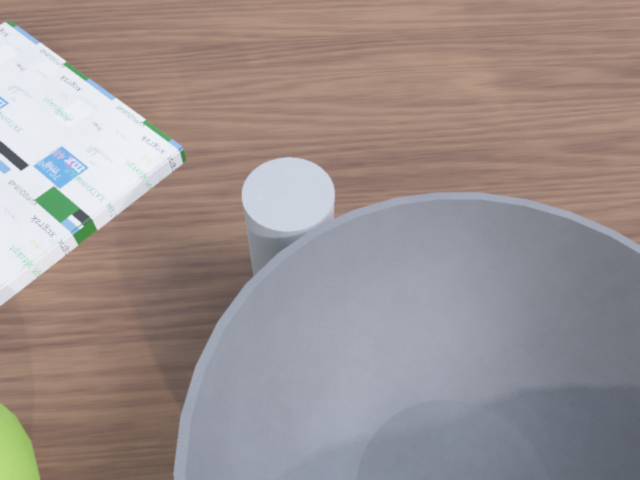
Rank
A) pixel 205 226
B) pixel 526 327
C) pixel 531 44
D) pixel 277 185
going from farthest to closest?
pixel 531 44 > pixel 205 226 > pixel 526 327 > pixel 277 185

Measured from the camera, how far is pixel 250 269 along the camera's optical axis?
0.922 ft

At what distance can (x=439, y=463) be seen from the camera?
23.3 cm

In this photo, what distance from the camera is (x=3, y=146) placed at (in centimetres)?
30.6

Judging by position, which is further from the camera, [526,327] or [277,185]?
[526,327]

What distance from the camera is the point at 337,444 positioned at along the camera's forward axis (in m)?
0.23

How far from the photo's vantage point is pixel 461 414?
0.24 meters

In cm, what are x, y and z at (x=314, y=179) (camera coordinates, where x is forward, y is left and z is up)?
(22.4, 0.2, 2.1)

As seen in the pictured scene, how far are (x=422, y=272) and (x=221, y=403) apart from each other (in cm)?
8.8

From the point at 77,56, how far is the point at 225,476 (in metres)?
0.25

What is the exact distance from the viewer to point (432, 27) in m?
0.37

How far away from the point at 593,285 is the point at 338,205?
118 millimetres

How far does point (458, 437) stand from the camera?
0.781 feet

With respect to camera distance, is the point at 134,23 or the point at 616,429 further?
the point at 134,23

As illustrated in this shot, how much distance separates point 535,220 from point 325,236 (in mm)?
72

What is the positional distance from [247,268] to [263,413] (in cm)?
8.0

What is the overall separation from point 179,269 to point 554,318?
0.501 ft

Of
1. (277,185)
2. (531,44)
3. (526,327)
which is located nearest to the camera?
(277,185)

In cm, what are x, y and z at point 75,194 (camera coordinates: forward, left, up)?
(29.1, 10.9, 2.0)

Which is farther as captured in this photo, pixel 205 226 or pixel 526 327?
pixel 205 226

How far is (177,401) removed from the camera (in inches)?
9.79

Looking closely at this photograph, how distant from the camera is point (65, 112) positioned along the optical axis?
1.044 feet

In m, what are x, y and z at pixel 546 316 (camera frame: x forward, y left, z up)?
(0.240, -0.083, -0.028)
